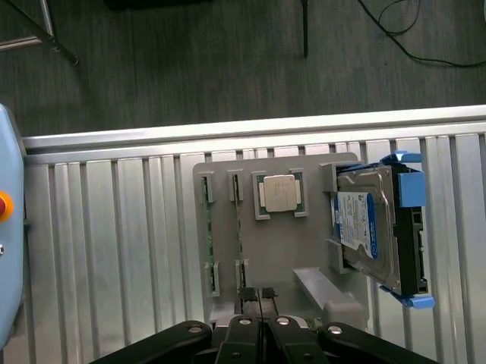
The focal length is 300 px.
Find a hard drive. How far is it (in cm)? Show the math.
Location: (378, 199)
Endpoints: (377, 163), (381, 283)
Size in pixels = √((381 − 377)² + (283 − 163)²) = 120 px
True size ≈ 10.2 cm
Distance from the camera = focal length × true size ÷ size in pixels = 300 × 10.2 ÷ 120 = 25.5 cm
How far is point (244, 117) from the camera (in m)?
1.239
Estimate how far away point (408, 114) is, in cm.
38.9
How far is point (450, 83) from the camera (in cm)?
128.4
